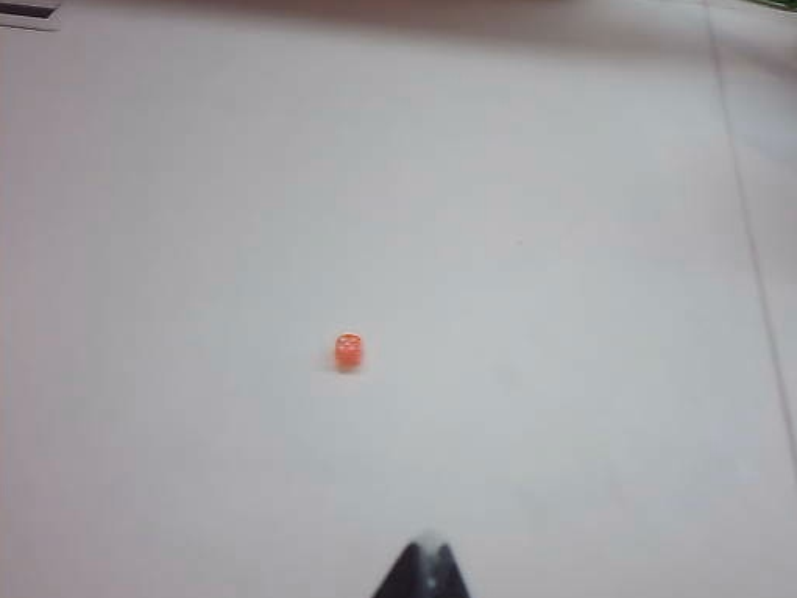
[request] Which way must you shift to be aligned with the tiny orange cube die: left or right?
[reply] left
